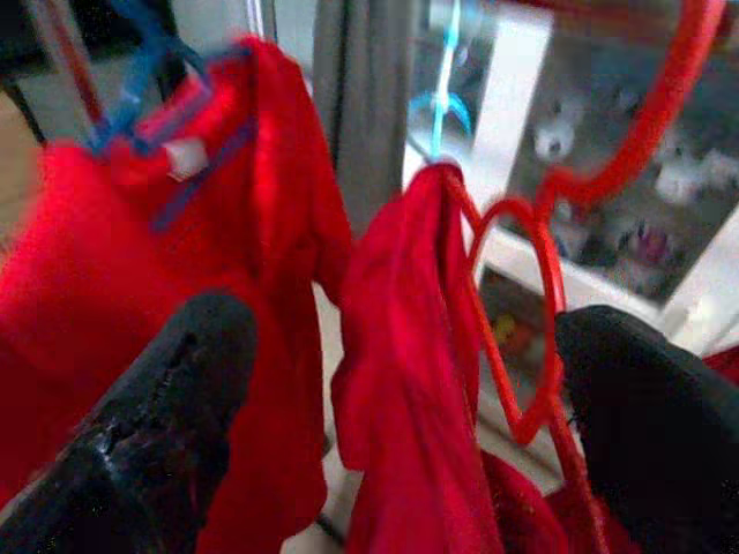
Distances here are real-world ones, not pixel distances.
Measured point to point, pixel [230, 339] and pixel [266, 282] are 11.2 inches apart.
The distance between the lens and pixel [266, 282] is 14.4 inches.
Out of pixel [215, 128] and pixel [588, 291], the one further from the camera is pixel [588, 291].
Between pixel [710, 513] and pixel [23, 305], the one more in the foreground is pixel [710, 513].
